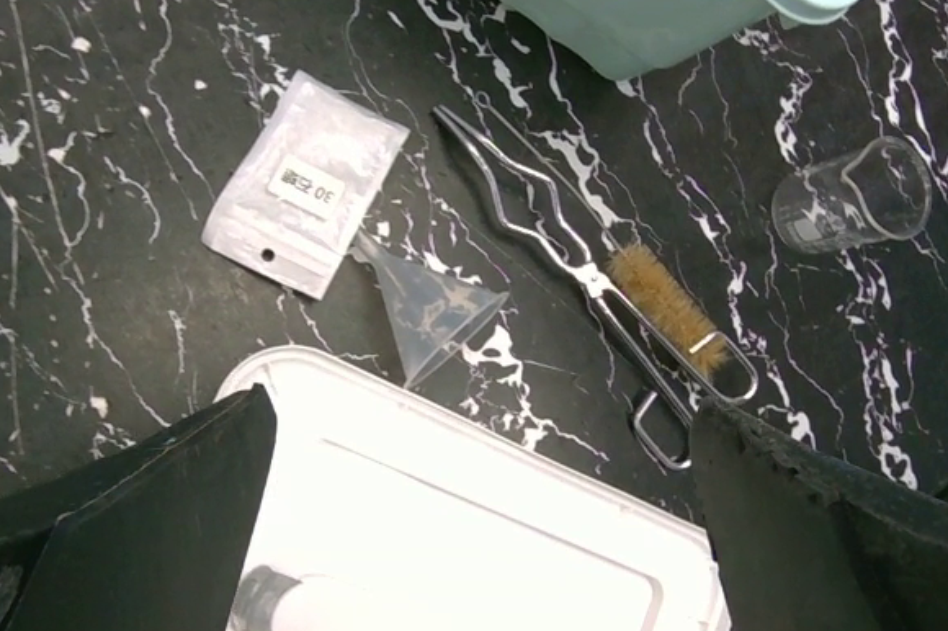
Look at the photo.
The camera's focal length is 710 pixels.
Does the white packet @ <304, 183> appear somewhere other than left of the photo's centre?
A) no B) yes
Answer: A)
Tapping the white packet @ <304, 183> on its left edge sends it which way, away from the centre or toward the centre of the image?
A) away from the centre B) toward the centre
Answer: B)
